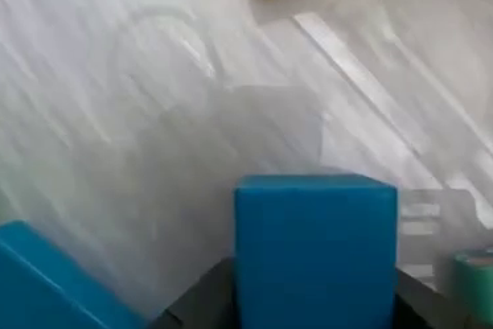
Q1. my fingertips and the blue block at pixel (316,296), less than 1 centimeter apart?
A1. no

